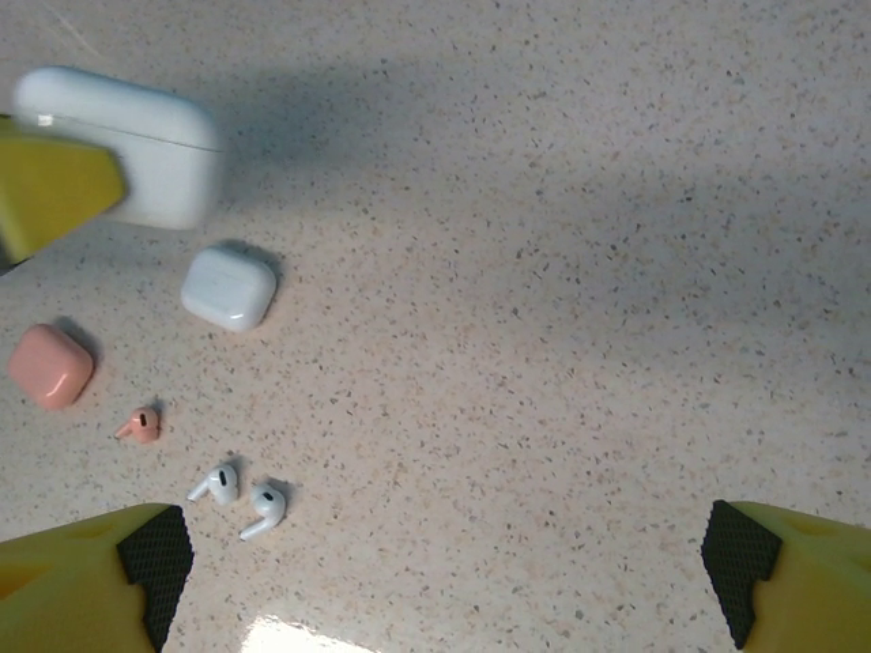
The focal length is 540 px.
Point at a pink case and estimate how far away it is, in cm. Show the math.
Position in the image: (51, 365)
Endpoints: (30, 397), (69, 338)
Size in the image = √((69 − 30)² + (397 − 338)²) = 71 px
Physical size ≈ 4.4 cm
Distance from the camera = focal length × physical size / size in the image = 540 × 4.4 / 71 = 33.5 cm
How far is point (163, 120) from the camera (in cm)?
16.5
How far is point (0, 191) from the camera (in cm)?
13.7
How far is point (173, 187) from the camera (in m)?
0.170
